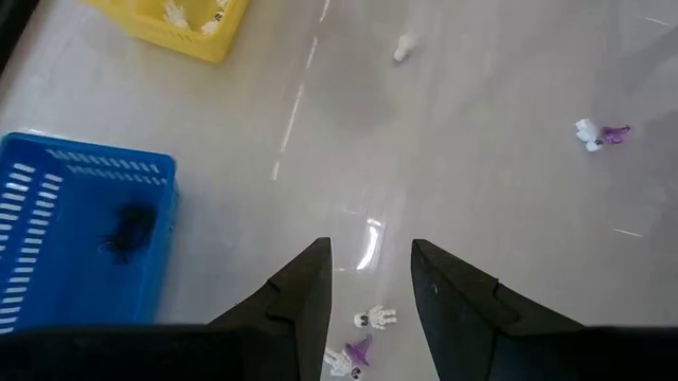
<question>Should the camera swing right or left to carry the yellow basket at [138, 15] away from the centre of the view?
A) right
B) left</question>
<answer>A</answer>
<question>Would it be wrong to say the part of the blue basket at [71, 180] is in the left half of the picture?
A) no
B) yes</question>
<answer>A</answer>
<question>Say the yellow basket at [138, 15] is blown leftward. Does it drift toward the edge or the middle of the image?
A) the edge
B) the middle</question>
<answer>A</answer>
